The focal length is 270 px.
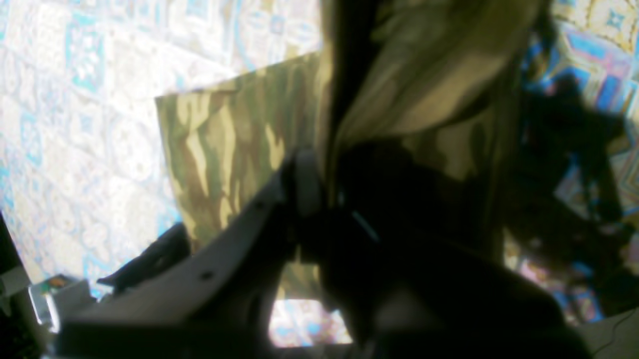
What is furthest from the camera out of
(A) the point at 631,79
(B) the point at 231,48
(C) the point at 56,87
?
(C) the point at 56,87

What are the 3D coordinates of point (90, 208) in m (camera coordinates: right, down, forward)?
(-0.319, 0.040, 0.378)

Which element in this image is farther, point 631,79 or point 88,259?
point 88,259

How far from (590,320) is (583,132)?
0.403 feet

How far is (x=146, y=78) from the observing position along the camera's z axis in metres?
0.271

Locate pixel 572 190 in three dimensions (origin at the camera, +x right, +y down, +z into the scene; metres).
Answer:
(0.141, 0.006, 0.150)

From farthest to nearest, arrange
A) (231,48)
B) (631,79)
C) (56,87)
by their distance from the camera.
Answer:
(56,87)
(231,48)
(631,79)

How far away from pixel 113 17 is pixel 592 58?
38.4cm

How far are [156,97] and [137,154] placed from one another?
0.077 meters

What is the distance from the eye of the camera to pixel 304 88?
19.2cm

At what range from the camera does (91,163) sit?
1.143 feet

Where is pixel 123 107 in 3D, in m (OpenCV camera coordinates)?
(-0.214, -0.079, 0.296)

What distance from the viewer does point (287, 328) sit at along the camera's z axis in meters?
0.292

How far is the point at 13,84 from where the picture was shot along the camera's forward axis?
0.375 meters

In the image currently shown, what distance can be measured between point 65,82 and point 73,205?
17.6 cm

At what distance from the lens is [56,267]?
0.475 meters

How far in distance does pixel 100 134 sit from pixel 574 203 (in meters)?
0.445

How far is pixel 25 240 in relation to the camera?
503 millimetres

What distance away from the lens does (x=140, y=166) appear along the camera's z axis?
0.310m

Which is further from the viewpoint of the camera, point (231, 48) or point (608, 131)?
point (231, 48)

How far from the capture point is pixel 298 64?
0.199m

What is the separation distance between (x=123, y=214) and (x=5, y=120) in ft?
0.910

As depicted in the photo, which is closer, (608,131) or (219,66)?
(608,131)
